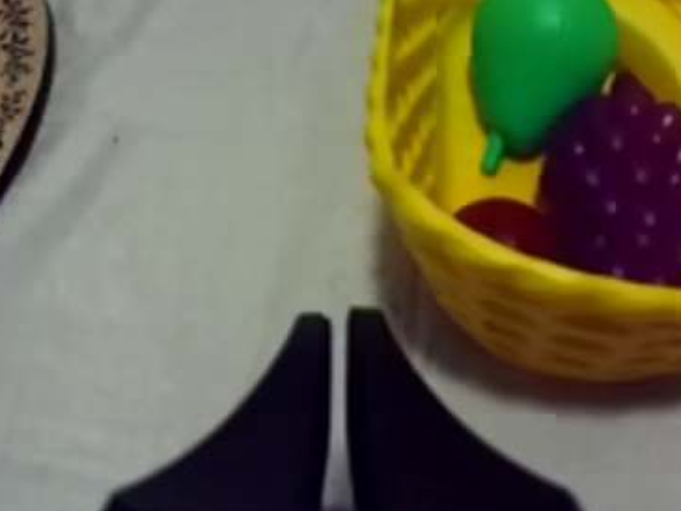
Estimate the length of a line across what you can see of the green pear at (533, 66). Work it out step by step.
Real size ≈ 6.2 cm
Edges: (470, 74), (617, 56)
Size in the image = sqrt((617 - 470)^2 + (74 - 56)^2) = 148 px
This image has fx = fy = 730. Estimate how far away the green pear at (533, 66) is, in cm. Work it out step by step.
Distance = focal length * real size / size in the image = 730 * 6.2 / 148 = 30.6 cm
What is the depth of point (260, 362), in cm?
26.6
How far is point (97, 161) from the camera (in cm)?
32.1
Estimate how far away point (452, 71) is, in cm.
32.5
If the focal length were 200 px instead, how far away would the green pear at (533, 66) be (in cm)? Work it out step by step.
Distance = focal length * real size / size in the image = 200 * 6.2 / 148 = 8.4 cm
